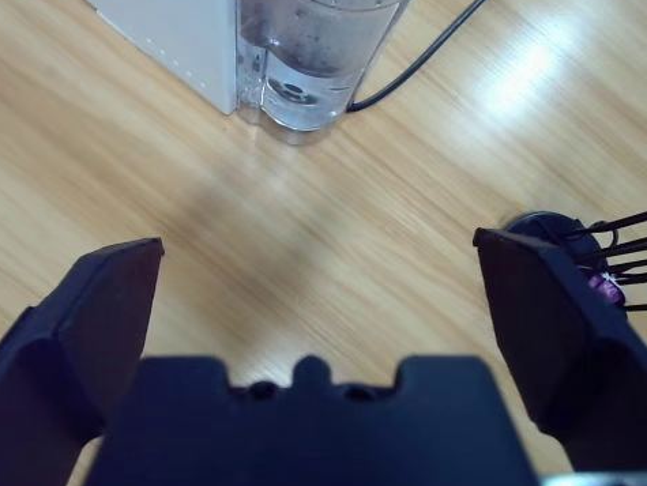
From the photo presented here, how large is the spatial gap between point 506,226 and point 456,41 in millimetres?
171

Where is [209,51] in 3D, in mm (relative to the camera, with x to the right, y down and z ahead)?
(-69, -115, 246)

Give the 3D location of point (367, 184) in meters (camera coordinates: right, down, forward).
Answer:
(0.034, -0.046, 0.324)

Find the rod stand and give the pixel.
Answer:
(589, 268)

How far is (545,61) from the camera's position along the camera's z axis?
0.39 m

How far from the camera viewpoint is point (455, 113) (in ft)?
1.16

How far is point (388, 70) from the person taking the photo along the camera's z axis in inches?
13.72

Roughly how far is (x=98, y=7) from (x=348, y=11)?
22.2cm

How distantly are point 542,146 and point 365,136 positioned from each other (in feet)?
0.53

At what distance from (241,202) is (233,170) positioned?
25mm

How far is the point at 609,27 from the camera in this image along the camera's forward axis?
0.41 metres

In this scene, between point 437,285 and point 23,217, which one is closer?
point 23,217

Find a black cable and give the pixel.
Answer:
(462, 18)

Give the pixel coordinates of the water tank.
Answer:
[333, 11]

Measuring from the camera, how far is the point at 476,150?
35.2 cm

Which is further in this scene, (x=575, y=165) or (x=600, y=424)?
(x=575, y=165)

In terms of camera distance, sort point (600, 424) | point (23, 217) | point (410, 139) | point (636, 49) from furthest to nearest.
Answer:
point (636, 49)
point (410, 139)
point (23, 217)
point (600, 424)

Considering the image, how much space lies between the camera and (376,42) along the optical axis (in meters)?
0.22

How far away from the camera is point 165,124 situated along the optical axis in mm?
299

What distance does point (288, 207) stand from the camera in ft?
1.00
